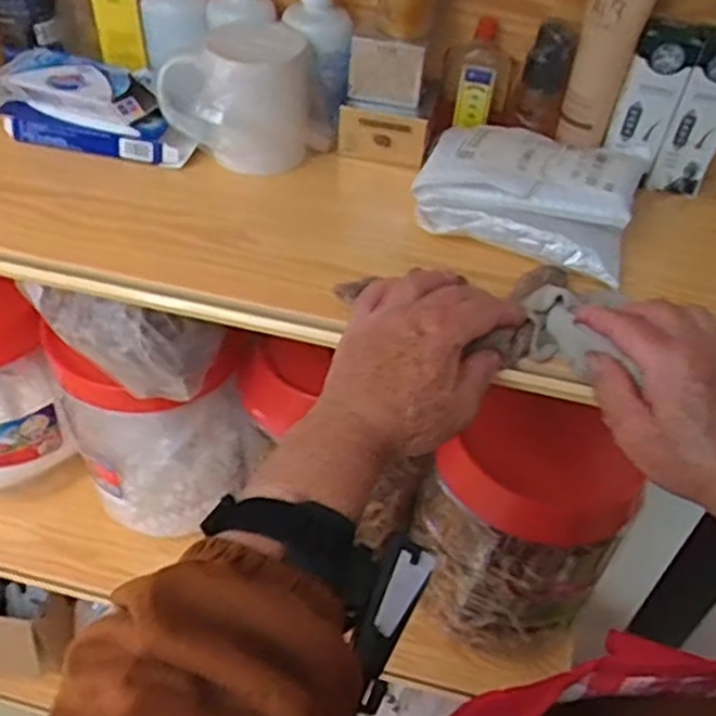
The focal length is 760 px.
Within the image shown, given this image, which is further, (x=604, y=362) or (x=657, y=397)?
(x=604, y=362)

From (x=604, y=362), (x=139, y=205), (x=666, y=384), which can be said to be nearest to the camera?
(x=666, y=384)

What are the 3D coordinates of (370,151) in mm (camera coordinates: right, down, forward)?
(11, -175, 647)

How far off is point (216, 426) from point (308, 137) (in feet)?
1.223

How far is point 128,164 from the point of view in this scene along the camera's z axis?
2.071ft

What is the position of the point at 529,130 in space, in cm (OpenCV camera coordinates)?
(14.4, -19.0, 63.8)

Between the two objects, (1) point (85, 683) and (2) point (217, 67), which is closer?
(1) point (85, 683)

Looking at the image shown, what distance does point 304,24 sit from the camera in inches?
24.02

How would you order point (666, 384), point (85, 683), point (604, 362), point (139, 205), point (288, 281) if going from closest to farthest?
point (85, 683) < point (666, 384) < point (604, 362) < point (288, 281) < point (139, 205)

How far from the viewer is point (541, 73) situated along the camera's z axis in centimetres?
60.6

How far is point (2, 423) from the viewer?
851 millimetres

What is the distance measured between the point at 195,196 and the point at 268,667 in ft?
1.365

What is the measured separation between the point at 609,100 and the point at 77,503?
2.585 feet

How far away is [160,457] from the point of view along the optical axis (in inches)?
32.80

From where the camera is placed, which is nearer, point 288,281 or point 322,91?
point 288,281

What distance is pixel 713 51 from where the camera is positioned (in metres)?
0.569

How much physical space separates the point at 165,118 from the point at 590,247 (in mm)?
355

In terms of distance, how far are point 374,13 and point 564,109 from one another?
0.172 meters

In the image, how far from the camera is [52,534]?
0.937 meters

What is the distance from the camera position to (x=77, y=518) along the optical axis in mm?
964

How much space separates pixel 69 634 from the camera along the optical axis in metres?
1.205

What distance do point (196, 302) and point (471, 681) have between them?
567 mm

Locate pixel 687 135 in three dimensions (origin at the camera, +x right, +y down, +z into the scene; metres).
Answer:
(0.265, -0.179, 0.613)
